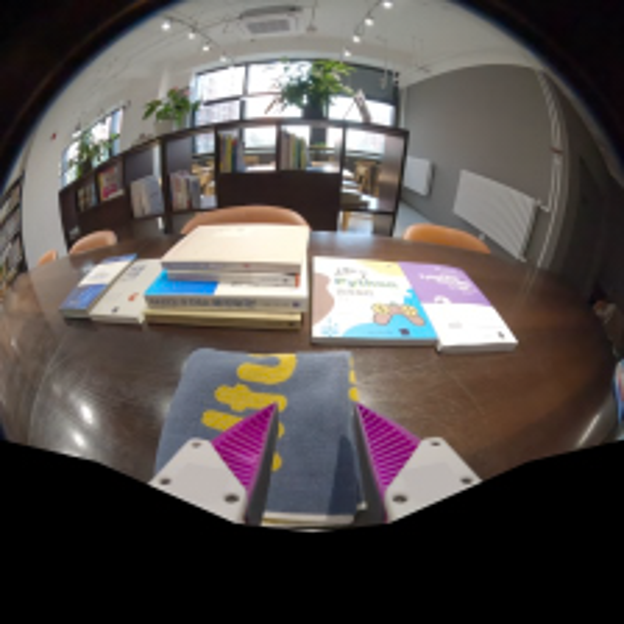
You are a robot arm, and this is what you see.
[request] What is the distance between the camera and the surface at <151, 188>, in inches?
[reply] I'd estimate 51.6 inches.
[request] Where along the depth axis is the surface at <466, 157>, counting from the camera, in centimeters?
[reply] About 238.8 centimeters.
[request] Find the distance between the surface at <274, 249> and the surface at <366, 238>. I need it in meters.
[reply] Looks like 0.381 meters.
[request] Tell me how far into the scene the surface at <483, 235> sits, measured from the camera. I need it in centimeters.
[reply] About 243.7 centimeters.
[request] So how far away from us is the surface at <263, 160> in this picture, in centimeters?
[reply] Roughly 464.5 centimeters.
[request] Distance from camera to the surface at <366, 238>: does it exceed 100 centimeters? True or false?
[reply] False
